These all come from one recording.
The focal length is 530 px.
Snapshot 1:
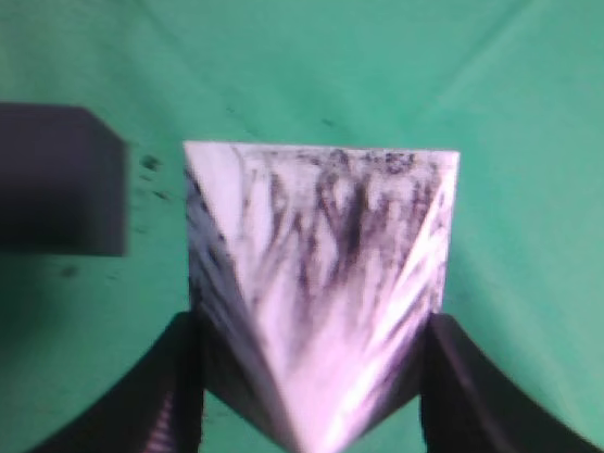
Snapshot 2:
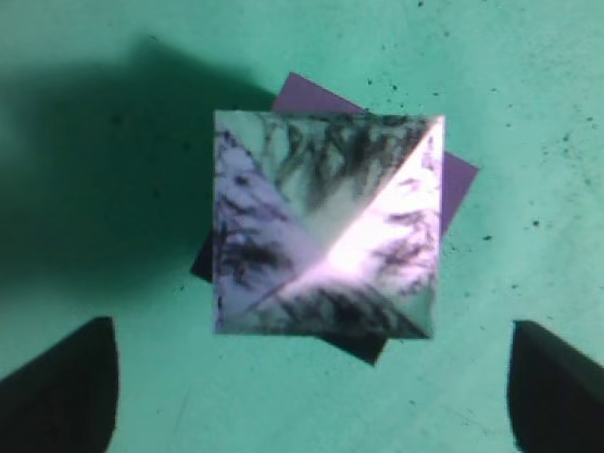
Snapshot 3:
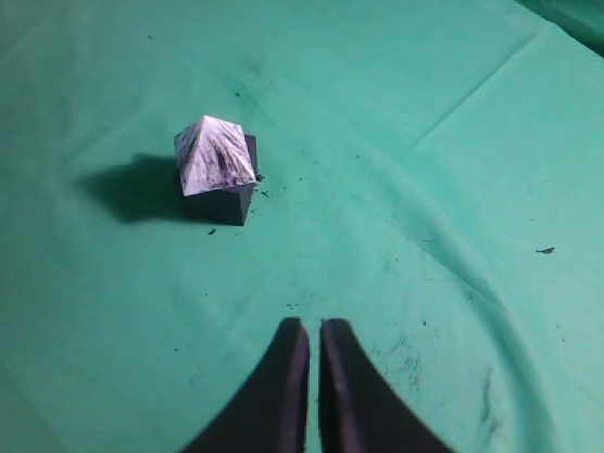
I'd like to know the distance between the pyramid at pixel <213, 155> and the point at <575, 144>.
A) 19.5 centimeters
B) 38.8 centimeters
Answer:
B) 38.8 centimeters
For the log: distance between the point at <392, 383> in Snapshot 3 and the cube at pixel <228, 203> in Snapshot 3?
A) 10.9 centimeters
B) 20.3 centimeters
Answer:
B) 20.3 centimeters
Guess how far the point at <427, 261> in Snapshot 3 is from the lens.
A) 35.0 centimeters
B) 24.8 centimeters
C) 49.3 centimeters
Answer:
C) 49.3 centimeters
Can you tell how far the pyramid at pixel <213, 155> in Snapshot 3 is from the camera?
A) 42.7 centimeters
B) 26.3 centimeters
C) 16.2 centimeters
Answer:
A) 42.7 centimeters
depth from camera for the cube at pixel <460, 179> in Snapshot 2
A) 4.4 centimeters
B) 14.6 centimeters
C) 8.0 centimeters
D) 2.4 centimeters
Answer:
B) 14.6 centimeters
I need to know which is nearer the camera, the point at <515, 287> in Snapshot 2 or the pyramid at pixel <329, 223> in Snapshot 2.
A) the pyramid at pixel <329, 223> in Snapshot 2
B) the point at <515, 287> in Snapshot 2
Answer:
A) the pyramid at pixel <329, 223> in Snapshot 2
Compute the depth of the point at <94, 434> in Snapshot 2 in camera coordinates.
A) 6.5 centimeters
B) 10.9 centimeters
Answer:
B) 10.9 centimeters
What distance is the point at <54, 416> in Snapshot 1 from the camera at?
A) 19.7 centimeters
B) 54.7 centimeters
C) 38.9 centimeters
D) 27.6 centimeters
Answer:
D) 27.6 centimeters
